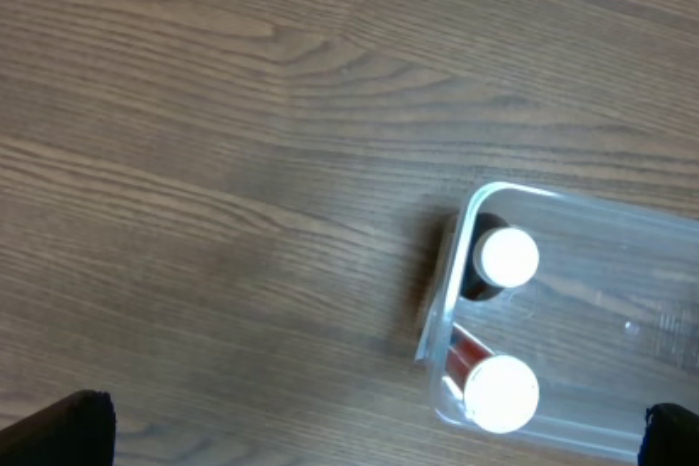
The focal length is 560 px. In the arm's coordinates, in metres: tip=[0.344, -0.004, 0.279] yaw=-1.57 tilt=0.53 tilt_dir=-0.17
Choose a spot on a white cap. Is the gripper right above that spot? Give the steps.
White cap: at (500, 390)
Going straight down, the gripper lands at: (332, 301)
Offset right in the image ≈ 0.072 m
Offset up in the image ≈ -0.029 m
Image right, in the arm's axes = (cos(yaw), sin(yaw)) = (cos(-1.57), sin(-1.57)) = (0.001, -1.000)
Image up, in the arm's axes = (-sin(yaw), cos(yaw)) = (1.000, 0.001)
Move = offset right · image right + offset up · image up = 0.072 · (0.001, -1.000) + (-0.029) · (1.000, 0.001) = (-0.029, -0.072) m
Goal = tip + move = (0.344, -0.004) + (-0.029, -0.072) = (0.315, -0.076) m
Distance to move = √((-0.029)² + (-0.072)²) = 0.078 m
Lined up (within 0.02 m)? 0.078 ≥ 0.02, so no
